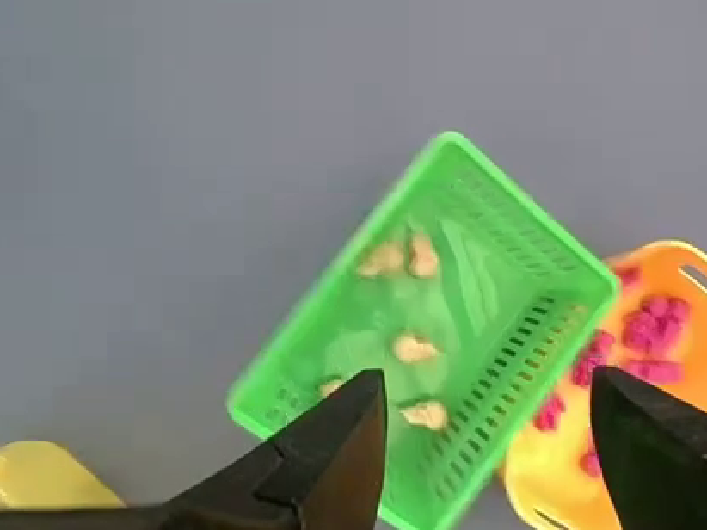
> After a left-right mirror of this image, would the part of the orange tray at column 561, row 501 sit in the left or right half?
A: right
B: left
B
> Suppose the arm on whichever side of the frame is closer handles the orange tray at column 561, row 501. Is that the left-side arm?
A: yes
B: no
B
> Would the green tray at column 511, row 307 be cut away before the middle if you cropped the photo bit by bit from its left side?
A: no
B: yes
A
